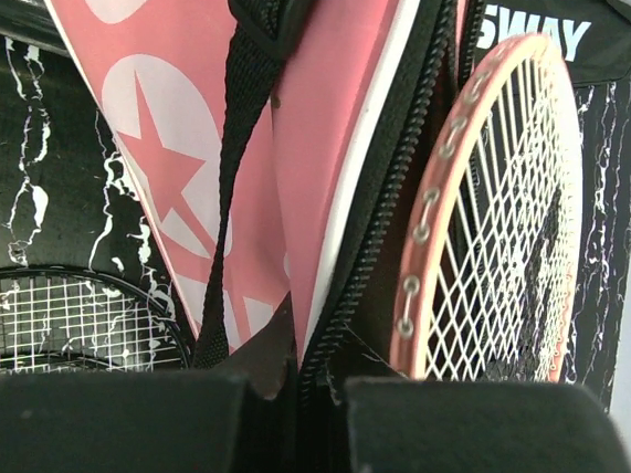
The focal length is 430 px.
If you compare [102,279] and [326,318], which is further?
[102,279]

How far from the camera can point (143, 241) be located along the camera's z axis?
0.32 metres

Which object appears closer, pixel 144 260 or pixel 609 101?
pixel 144 260

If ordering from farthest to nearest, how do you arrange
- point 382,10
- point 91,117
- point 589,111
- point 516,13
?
point 589,111
point 516,13
point 91,117
point 382,10

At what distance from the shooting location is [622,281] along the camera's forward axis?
64.3 cm

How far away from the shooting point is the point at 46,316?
0.953 feet

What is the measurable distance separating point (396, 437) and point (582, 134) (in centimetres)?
65.7

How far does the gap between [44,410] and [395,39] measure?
0.214ft

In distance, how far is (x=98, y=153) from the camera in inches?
11.89

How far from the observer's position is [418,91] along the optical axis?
0.227 ft

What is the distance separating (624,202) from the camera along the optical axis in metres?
0.63

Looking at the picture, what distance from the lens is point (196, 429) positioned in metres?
0.03

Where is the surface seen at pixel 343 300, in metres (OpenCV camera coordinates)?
(0.005, 0.011, 0.078)

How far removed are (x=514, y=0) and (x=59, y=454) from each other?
1.916 ft

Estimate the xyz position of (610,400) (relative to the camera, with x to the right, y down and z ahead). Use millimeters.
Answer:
(454, 253, 653)

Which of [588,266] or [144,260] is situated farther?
[588,266]

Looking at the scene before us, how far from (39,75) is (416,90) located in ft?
0.99

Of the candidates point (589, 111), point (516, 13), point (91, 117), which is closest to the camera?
point (91, 117)

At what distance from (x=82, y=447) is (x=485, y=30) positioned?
0.53m

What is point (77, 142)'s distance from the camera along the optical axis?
11.63 inches

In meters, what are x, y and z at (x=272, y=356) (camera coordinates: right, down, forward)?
(-0.009, 0.024, 0.087)

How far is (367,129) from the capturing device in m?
0.07

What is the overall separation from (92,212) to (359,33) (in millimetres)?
286
